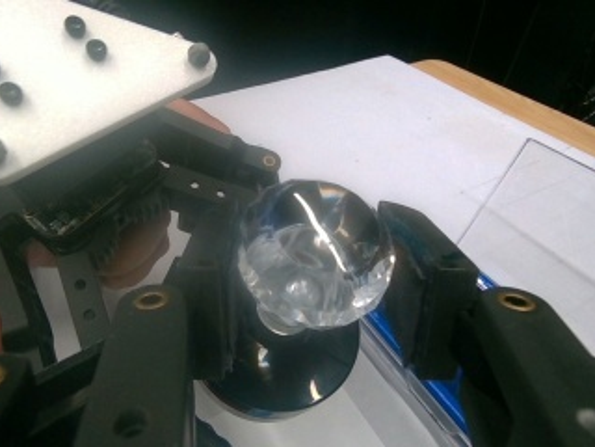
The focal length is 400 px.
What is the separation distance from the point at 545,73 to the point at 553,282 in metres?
1.31

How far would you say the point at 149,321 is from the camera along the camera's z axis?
6.5 centimetres

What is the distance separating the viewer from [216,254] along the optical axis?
8.0 cm

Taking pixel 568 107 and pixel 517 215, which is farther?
pixel 568 107

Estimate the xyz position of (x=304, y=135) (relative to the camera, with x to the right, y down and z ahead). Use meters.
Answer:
(0.006, -0.090, 0.414)

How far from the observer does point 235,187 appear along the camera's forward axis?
0.16m

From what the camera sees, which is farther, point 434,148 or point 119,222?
point 434,148

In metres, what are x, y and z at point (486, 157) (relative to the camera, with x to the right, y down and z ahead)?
(0.178, -0.062, 0.391)

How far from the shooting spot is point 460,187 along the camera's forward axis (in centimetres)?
35.5

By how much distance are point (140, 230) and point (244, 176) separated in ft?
0.15

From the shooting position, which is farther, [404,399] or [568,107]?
[568,107]

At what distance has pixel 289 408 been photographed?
102 mm

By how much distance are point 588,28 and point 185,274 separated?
5.170ft

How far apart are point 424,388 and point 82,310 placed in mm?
166

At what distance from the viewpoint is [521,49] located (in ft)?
4.02

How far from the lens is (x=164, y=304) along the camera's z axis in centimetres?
6.9

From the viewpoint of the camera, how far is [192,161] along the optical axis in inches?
6.20
